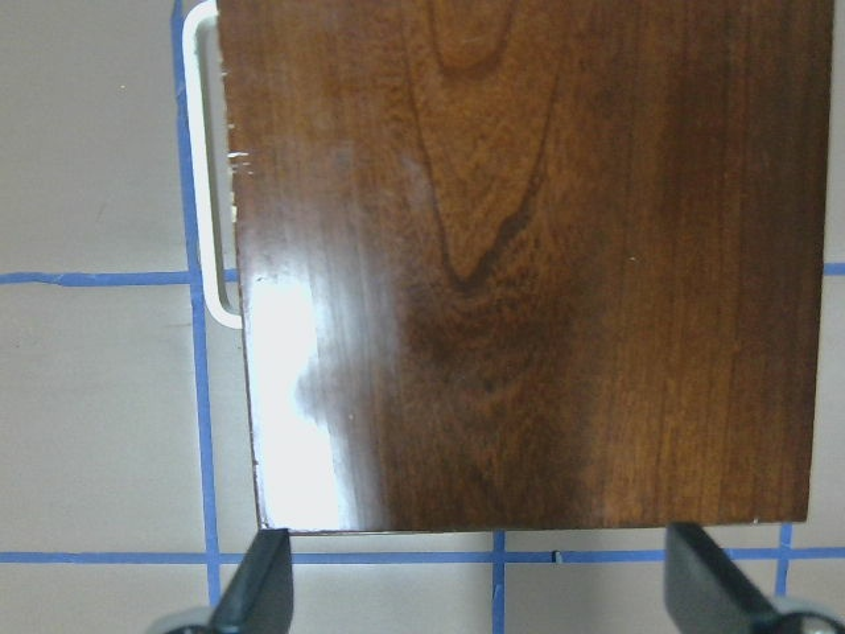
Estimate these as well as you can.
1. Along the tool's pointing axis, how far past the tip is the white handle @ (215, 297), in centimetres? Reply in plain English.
The forward offset of the white handle @ (215, 297) from the gripper's fingertips along the gripper's axis is 17 centimetres.
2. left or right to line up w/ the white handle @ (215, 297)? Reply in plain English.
In this image, the white handle @ (215, 297) sits on the gripper's left.
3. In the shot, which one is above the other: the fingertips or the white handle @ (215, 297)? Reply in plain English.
The white handle @ (215, 297) appears above the fingertips in the shot.
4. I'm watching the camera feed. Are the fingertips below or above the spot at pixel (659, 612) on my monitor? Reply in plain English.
The fingertips appear above the spot at pixel (659, 612) in the picture.
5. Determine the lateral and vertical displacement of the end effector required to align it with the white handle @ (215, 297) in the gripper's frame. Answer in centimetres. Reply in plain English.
The in-plane displacement from the gripper axis to the white handle @ (215, 297) amounts to 13 centimetres to the left and 5 centimetres up.
